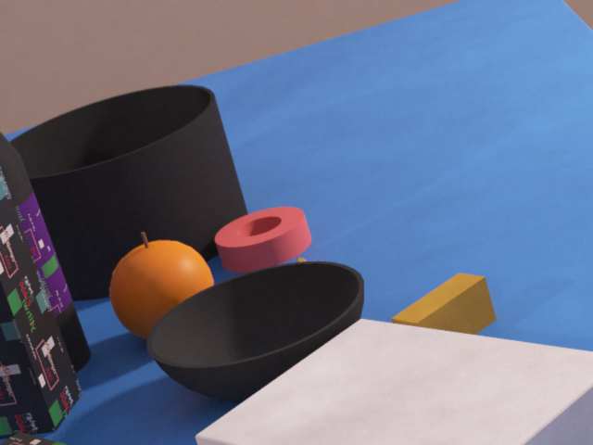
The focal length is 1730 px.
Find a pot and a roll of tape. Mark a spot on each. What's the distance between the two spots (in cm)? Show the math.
Pot: pixel (133, 185), depth ≈ 117.0 cm
Roll of tape: pixel (263, 239), depth ≈ 116.1 cm
Offset across the image ≈ 9.5 cm
Depth offset = 117.0 − 116.1 = 0.9 cm
Total distance = √(offset across the image² + depth offset²) = √(9.5² + 0.9²) = 9.5 cm
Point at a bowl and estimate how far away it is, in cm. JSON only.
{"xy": [255, 326], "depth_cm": 104.1}
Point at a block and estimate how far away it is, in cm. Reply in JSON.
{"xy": [452, 307], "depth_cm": 96.3}
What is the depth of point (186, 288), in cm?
106.6
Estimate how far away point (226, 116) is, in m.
1.54
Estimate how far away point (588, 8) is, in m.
3.63
